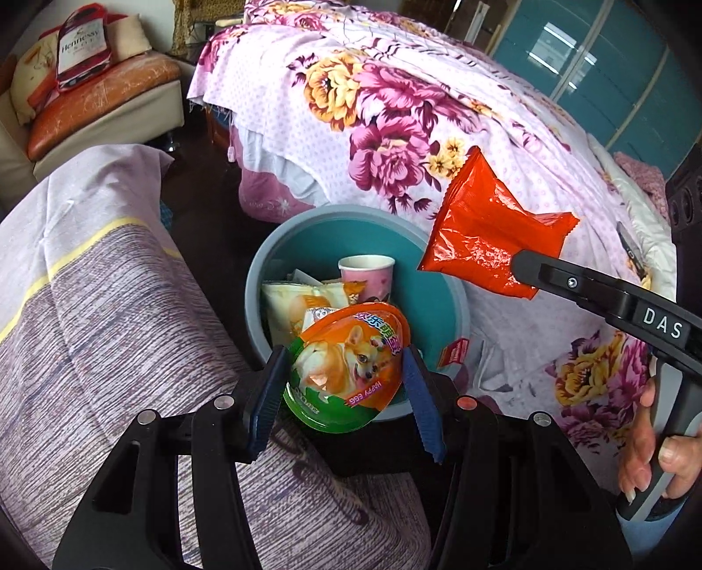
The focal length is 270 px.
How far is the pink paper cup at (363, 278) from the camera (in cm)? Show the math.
Actual size ≈ 6.2 cm
Opposite edges: (341, 278), (392, 278)
Apparent size = 392 - 341 = 51 px
Depth = focal length · actual size / apparent size = 270 · 6.2 / 51 = 32.8 cm
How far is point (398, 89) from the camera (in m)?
0.264
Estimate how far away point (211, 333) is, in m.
0.231
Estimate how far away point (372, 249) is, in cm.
35.7
